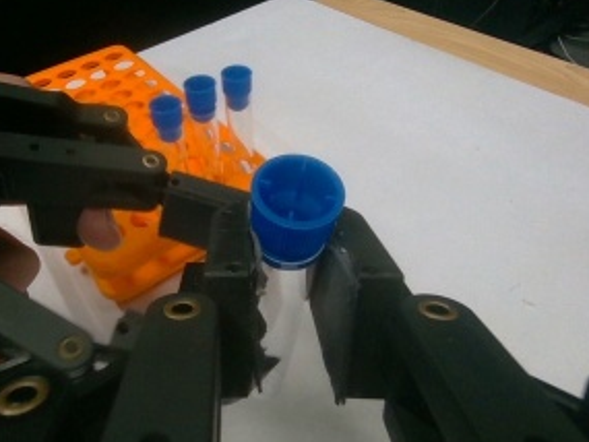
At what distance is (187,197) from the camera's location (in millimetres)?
135

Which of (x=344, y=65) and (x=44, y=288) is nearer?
(x=44, y=288)

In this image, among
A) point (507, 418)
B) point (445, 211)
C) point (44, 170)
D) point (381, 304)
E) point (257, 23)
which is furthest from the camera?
point (257, 23)

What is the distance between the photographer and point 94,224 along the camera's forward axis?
0.508 feet

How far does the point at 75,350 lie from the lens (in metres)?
0.10

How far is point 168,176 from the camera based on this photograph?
0.457 ft

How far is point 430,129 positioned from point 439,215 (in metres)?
0.10

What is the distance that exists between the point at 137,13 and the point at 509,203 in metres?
0.85

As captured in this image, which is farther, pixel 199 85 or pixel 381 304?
pixel 199 85

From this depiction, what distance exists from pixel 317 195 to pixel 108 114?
0.335 feet

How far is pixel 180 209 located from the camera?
5.43 inches

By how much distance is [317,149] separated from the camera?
1.193 ft

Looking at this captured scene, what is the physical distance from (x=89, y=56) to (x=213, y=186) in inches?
12.72

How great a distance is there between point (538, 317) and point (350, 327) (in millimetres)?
222

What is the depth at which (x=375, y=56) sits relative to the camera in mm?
462

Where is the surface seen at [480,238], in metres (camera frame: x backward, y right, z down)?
(-0.298, 0.115, 0.011)

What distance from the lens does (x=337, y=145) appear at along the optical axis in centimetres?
36.6

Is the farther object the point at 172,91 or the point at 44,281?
the point at 172,91

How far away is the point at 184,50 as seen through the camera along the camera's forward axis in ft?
1.61

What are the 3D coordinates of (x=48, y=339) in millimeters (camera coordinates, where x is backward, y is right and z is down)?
(-94, -55, 26)

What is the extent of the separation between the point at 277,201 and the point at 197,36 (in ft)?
1.64

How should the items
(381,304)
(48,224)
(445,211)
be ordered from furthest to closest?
1. (445,211)
2. (48,224)
3. (381,304)

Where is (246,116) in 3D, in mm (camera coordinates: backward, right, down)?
(-248, -27, -58)
